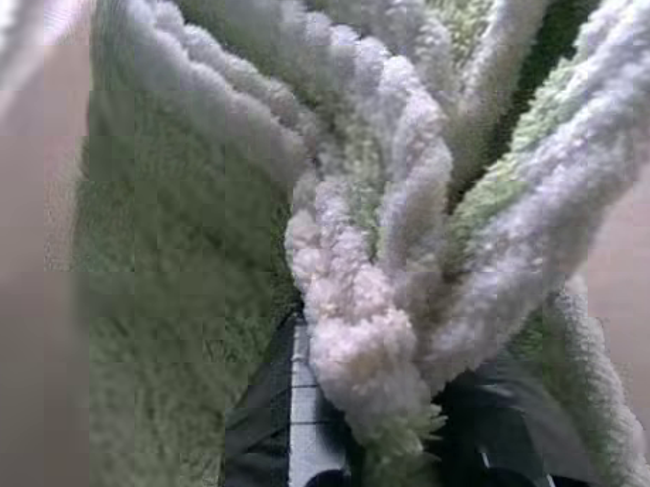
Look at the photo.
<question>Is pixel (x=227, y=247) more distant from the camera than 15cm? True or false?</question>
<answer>False.</answer>
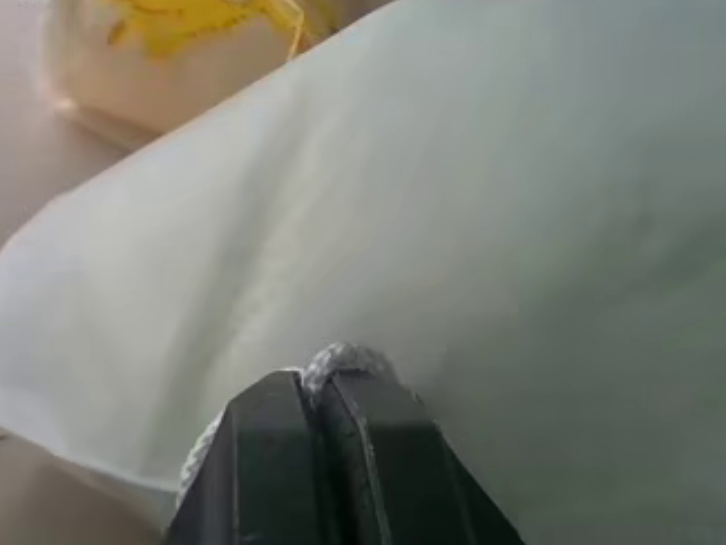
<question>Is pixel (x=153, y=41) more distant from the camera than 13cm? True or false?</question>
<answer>True.</answer>
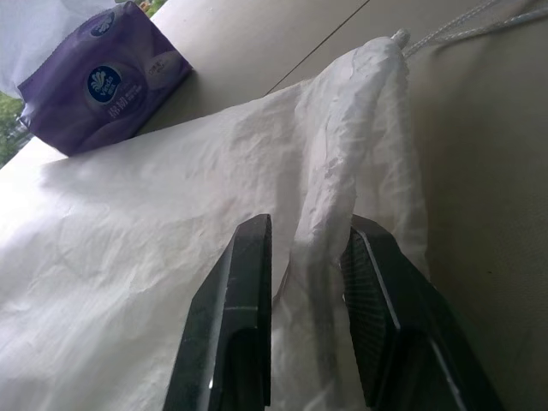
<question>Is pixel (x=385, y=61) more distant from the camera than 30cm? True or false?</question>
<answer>False.</answer>
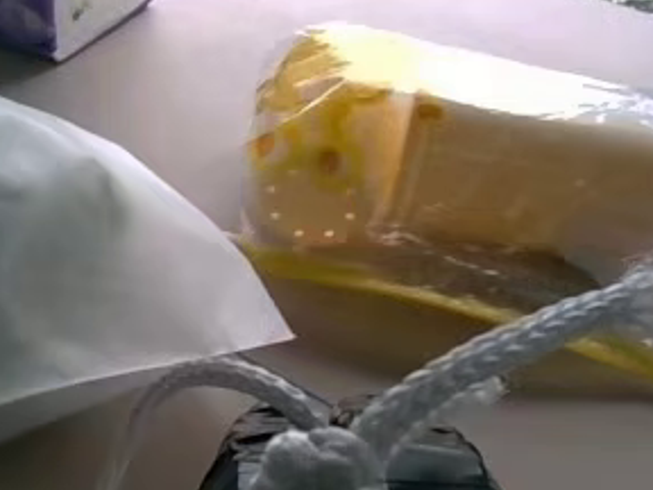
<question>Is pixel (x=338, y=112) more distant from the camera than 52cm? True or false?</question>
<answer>False.</answer>
